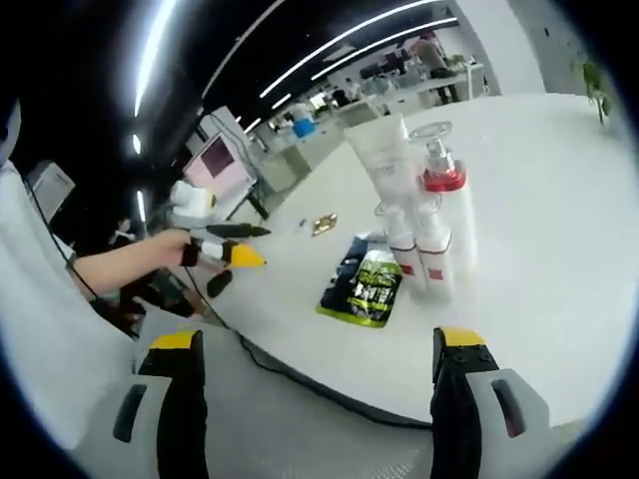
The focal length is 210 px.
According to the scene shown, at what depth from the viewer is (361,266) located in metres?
0.305

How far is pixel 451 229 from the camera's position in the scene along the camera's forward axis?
159 millimetres

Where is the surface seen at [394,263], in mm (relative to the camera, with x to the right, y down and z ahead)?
(108, 32, 277)

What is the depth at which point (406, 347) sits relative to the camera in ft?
0.604

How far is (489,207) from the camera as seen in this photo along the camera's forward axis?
0.238m

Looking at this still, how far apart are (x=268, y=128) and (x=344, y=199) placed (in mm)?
4977

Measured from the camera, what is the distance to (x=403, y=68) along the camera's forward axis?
2920mm

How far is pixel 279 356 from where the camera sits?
0.265 metres

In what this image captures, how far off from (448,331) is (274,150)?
3843mm

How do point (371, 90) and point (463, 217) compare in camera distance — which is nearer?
point (463, 217)

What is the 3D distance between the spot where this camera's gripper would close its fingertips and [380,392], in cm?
11.1

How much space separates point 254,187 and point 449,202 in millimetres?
700

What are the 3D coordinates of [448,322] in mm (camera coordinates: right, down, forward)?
(136, 84, 175)

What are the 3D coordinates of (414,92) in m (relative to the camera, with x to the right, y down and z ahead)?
(1.091, -1.653, 1.739)

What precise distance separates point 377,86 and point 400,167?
459.0 centimetres

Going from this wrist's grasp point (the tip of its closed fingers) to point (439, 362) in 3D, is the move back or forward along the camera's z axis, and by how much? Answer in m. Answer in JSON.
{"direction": "back", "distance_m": 0.058}

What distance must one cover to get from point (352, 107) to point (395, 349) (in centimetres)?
220.2

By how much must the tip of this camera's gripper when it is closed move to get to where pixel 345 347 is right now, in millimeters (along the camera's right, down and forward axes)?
(23, 71, 98)

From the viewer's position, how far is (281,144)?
10.834 ft

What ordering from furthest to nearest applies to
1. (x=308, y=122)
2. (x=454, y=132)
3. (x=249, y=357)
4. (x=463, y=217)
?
1. (x=308, y=122)
2. (x=454, y=132)
3. (x=249, y=357)
4. (x=463, y=217)

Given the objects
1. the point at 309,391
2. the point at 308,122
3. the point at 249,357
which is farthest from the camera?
the point at 308,122

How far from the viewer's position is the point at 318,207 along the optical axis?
58.7cm

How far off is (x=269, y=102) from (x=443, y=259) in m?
5.276

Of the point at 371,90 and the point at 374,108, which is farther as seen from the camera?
the point at 371,90

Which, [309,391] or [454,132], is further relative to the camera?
[454,132]

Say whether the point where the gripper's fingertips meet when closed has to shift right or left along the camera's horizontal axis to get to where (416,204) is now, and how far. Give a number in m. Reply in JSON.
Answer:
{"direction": "right", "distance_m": 0.068}

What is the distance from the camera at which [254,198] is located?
914mm
